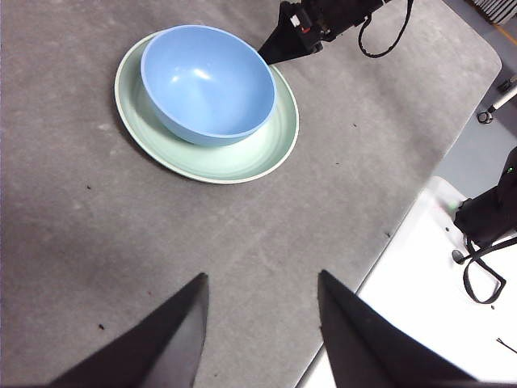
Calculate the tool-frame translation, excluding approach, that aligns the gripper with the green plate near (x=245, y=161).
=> Left by 2.3 cm, down by 3.7 cm
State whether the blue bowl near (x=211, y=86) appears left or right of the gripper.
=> Left
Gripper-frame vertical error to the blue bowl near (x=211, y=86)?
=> Up by 3.8 cm
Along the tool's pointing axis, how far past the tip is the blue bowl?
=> Roughly 34.8 cm
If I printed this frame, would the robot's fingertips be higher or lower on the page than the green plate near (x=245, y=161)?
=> Lower
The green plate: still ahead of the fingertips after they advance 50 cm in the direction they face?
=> No
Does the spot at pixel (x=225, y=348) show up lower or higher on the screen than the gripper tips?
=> Lower
